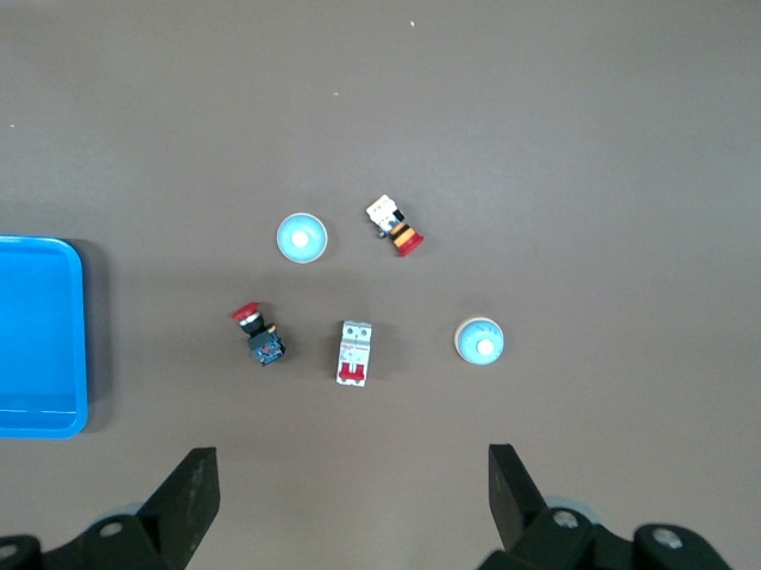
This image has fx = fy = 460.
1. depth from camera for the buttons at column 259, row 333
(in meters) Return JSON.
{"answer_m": 0.592}
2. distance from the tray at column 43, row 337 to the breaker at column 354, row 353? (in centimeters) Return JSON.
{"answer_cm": 41.9}
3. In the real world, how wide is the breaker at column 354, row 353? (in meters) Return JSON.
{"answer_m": 0.036}
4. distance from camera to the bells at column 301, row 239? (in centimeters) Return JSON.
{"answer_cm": 55.9}
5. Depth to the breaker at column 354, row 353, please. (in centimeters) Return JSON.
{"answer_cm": 55.8}
